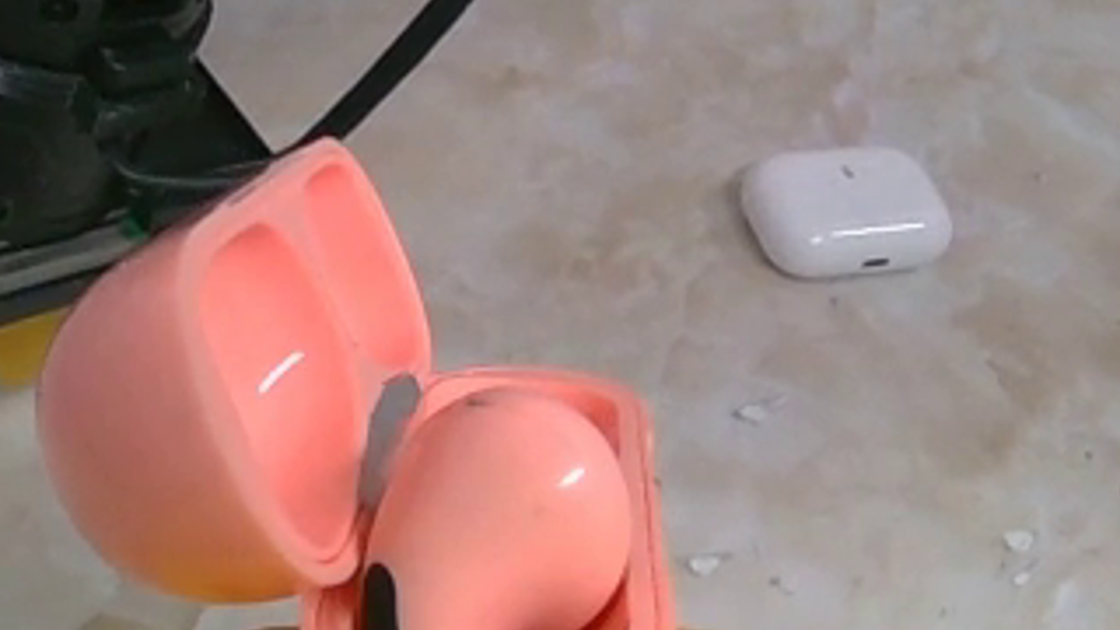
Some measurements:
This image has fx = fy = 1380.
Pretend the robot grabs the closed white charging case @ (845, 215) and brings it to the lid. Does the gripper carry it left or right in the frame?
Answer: left
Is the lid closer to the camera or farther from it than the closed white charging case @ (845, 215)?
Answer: closer
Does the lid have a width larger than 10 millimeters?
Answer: Yep
